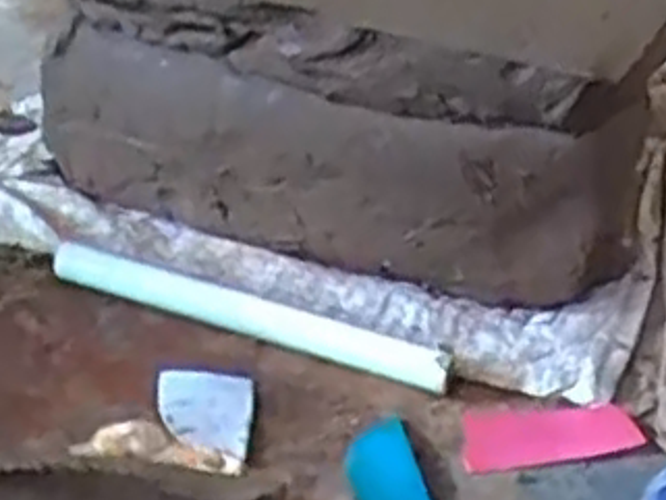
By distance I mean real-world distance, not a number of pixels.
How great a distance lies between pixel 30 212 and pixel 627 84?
0.411 m

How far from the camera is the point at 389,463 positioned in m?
0.658

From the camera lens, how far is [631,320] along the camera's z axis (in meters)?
0.807

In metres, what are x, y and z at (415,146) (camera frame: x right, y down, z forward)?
(0.052, -0.064, 0.749)

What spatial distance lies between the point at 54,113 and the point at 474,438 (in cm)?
37.6

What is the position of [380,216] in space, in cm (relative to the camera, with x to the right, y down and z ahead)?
(3.1, -2.2, 79.2)

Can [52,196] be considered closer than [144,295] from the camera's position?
No

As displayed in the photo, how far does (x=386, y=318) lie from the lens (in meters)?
0.782

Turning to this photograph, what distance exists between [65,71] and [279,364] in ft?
0.858

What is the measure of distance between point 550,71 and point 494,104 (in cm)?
4.0

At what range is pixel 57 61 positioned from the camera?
2.742 feet

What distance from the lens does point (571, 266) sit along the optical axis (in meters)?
0.778

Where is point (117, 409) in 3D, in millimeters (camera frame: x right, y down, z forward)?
(-122, 90, 693)

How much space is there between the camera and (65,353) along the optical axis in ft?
2.377

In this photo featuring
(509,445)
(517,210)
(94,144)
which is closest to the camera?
(509,445)

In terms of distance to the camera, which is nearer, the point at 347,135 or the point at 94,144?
the point at 347,135

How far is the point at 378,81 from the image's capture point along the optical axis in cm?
73.9

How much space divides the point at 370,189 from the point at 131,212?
18.4cm

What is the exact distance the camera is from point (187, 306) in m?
0.777

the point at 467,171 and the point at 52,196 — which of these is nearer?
the point at 467,171

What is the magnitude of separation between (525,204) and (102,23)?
12.01 inches

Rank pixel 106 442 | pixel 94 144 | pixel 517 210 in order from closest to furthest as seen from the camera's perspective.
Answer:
1. pixel 106 442
2. pixel 517 210
3. pixel 94 144

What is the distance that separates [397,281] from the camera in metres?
0.813
